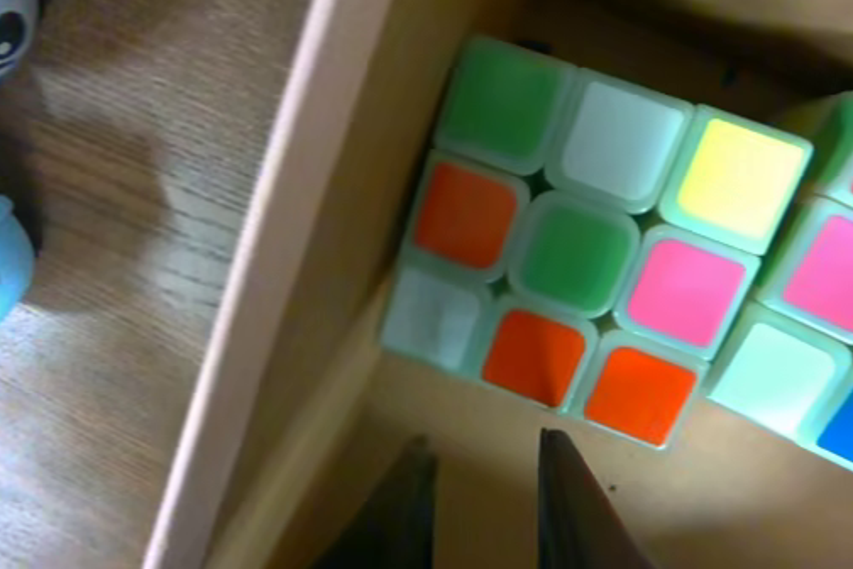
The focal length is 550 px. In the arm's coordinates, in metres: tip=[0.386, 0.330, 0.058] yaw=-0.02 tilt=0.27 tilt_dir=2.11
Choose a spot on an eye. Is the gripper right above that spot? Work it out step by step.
Eye: at (7, 34)
Going straight down, the gripper lands at: (503, 340)
Offset right in the image ≈ -0.126 m
Offset up in the image ≈ 0.081 m
Image right, in the arm's axes = (cos(yaw), sin(yaw)) = (cos(-0.02), sin(-0.02)) = (1.000, -0.020)
Image up, in the arm's axes = (-sin(yaw), cos(yaw)) = (0.020, 1.000)
Move = offset right × image right + offset up × image up = -0.126 × (1.000, -0.020) + 0.081 × (0.020, 1.000) = (-0.124, 0.084) m
Target = tip + move = (0.386, 0.330) + (-0.124, 0.084) = (0.262, 0.414) m
Length of the move = √((-0.124)² + 0.084²) = 0.150 m
Lined up (within 0.02 m)? 0.150 ≥ 0.02, so no
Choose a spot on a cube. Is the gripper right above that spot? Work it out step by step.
Cube: at (740, 161)
Going straight down, the gripper lands at: (503, 340)
Offset right in the image ≈ 0.041 m
Offset up in the image ≈ 0.052 m
Image right, in the arm's axes = (cos(yaw), sin(yaw)) = (cos(-0.02), sin(-0.02)) = (1.000, -0.020)
Image up, in the arm's axes = (-sin(yaw), cos(yaw)) = (0.020, 1.000)
Move = offset right × image right + offset up × image up = 0.041 × (1.000, -0.020) + 0.052 × (0.020, 1.000) = (0.042, 0.051) m
Target = tip + move = (0.386, 0.330) + (0.042, 0.051) = (0.428, 0.381) m
Length of the move = √(0.042² + 0.051²) = 0.066 m
Lined up (within 0.02 m)? 0.066 ≥ 0.02, so no
